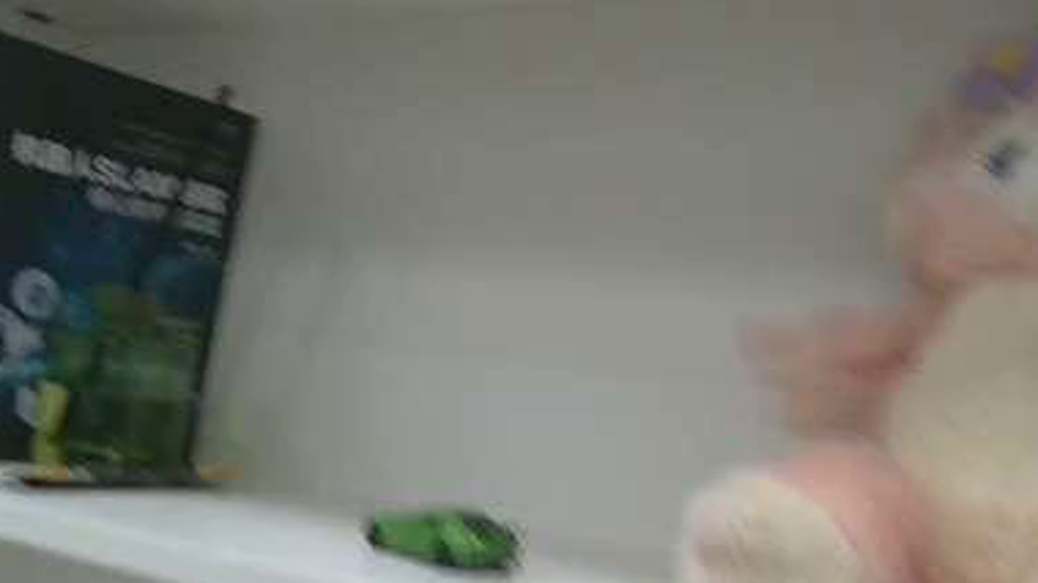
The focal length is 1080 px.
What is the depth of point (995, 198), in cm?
43.1
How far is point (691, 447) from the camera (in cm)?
60.3
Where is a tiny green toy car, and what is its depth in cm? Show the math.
Location: (456, 540)
Endpoints: (368, 540), (519, 540)
Apparent size = 519 - 368 = 151 px
True size ≈ 7.1 cm
Depth = focal length * true size / apparent size = 1080 * 7.1 / 151 = 50.8 cm
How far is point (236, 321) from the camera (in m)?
0.772
